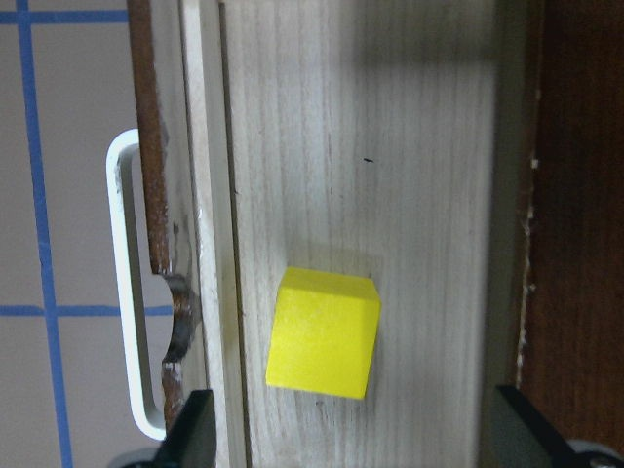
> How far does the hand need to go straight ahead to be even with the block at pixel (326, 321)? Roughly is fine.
0.05 metres or so.
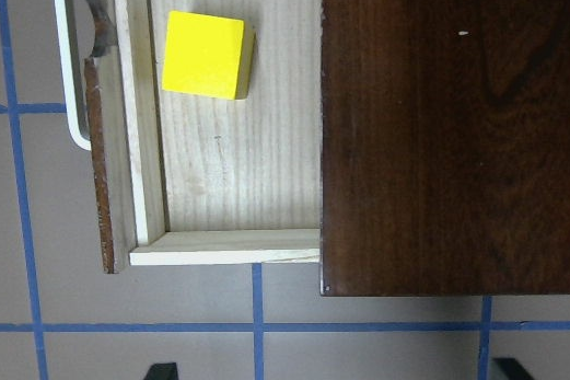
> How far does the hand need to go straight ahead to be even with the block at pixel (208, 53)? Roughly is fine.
0.18 metres or so.
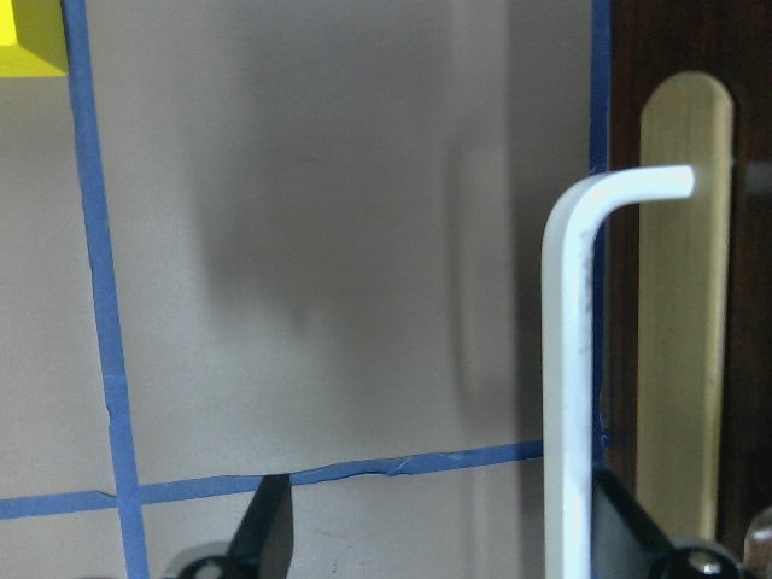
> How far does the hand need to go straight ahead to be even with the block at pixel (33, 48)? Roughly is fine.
0.06 metres or so.
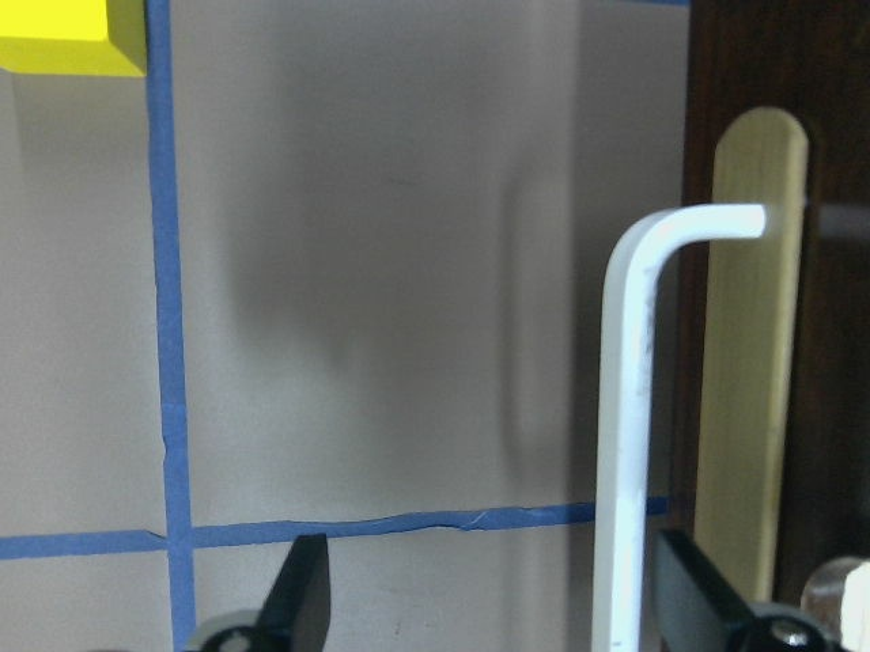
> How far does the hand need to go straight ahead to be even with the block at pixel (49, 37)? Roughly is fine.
0.05 metres or so.
